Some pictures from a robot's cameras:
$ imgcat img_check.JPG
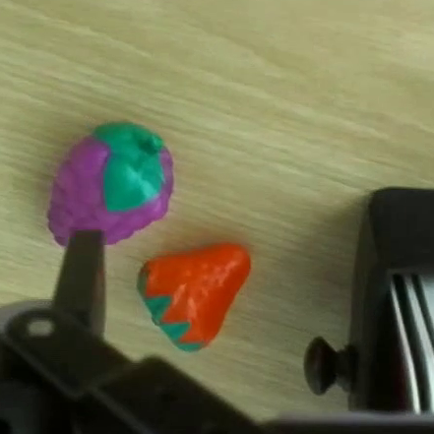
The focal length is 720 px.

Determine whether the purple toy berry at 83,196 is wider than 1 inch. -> Yes
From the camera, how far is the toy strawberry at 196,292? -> 12.2 inches
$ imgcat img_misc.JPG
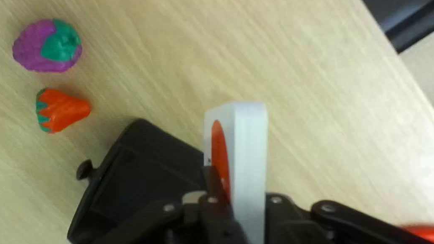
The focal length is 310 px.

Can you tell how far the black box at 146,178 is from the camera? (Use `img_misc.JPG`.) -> 13.6 inches
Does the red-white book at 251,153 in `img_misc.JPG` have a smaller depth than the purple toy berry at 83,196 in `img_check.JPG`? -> Yes
